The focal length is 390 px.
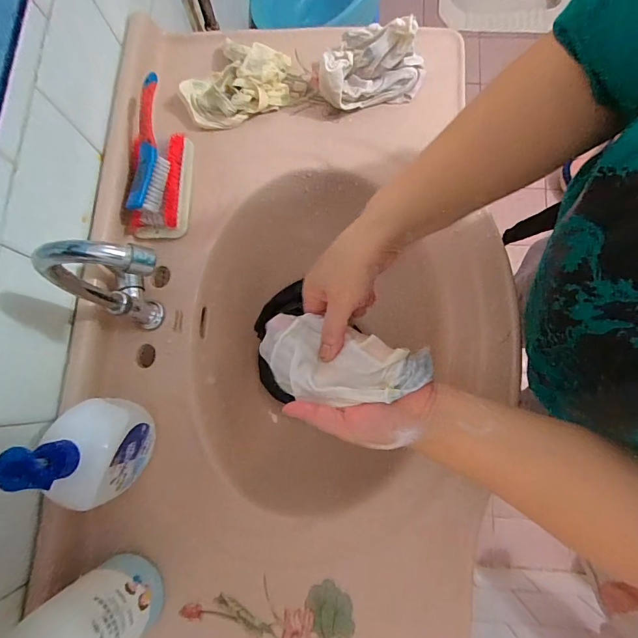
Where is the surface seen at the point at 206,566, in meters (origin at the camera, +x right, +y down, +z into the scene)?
(-0.119, 0.262, 0.418)

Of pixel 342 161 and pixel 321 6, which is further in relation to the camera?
pixel 321 6

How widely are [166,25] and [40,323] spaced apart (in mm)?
540

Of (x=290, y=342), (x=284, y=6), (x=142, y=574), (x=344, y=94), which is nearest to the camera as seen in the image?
(x=290, y=342)

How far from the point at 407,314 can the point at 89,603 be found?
416 mm

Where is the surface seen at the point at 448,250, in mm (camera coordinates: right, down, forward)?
(149, -79, 450)

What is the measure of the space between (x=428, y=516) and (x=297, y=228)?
38.2 centimetres

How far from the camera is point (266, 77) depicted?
1.573 ft

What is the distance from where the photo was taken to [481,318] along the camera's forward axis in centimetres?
44.8

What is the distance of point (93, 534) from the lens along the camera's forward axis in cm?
40.6

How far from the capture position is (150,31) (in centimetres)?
49.8

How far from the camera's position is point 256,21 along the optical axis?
1.06 metres

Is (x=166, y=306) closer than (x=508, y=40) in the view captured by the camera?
Yes

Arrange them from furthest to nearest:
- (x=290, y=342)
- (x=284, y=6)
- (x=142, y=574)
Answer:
(x=284, y=6), (x=142, y=574), (x=290, y=342)

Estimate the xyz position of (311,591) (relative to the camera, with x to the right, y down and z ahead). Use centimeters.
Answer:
(-0.8, 27.5, 39.8)

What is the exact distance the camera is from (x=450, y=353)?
460mm

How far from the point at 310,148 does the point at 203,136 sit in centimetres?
13.7

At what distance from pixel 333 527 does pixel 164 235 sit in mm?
382

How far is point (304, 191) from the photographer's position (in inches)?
19.92

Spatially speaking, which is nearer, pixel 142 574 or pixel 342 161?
pixel 142 574

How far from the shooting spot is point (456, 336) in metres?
0.46

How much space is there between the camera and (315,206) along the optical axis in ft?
1.72

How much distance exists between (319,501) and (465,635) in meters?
0.18
